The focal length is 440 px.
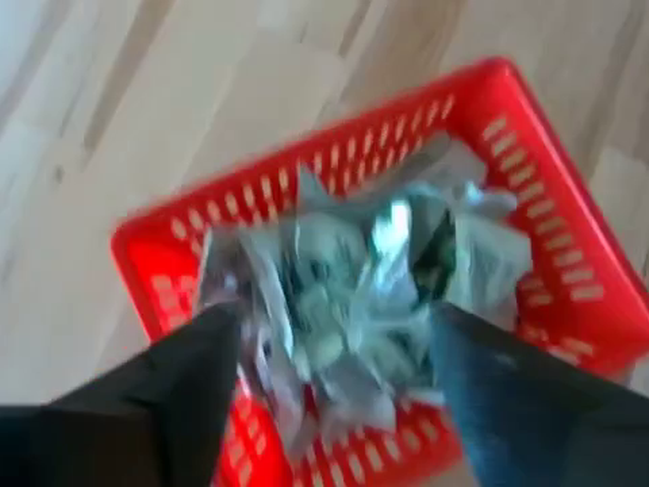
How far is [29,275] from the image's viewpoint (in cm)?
18.5

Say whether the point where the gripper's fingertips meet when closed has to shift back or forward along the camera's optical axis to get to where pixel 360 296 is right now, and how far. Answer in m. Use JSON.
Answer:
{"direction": "forward", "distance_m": 0.034}

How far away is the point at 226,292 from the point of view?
14.4 cm

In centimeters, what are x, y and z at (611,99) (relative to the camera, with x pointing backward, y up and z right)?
(-22.4, 7.2, 14.3)

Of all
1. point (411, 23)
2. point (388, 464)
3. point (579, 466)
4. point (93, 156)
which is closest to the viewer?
point (579, 466)

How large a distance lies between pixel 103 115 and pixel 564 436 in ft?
0.696

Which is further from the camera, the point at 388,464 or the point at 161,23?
the point at 161,23

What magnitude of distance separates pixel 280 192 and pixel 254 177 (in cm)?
1.3

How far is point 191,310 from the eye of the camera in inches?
5.52

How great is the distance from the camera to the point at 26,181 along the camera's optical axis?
0.191 m

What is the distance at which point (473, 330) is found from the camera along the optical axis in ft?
0.299

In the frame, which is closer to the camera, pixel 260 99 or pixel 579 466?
pixel 579 466

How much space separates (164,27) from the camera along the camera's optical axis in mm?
210

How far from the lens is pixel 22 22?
203mm

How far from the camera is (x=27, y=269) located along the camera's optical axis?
18.5cm

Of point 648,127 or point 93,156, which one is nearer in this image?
point 93,156

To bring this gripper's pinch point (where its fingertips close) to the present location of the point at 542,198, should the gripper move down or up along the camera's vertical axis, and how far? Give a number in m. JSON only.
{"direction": "up", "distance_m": 0.037}

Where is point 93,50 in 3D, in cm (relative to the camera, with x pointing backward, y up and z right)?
(-20.4, 9.3, -11.1)

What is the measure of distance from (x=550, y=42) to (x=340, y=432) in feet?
0.701

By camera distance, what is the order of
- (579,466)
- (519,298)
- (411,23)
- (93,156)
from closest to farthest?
(579,466), (519,298), (93,156), (411,23)

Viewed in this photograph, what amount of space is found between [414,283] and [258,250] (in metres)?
0.053

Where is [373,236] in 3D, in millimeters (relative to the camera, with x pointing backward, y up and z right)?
(-151, 3, 17)

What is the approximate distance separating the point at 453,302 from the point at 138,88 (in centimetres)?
17.0

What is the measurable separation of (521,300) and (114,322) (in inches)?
6.57

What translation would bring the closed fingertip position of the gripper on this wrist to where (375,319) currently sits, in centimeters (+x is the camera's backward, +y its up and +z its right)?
(-3.4, -0.5, 1.2)

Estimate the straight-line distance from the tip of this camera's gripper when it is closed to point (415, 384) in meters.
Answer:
0.050

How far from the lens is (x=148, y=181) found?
0.196 metres
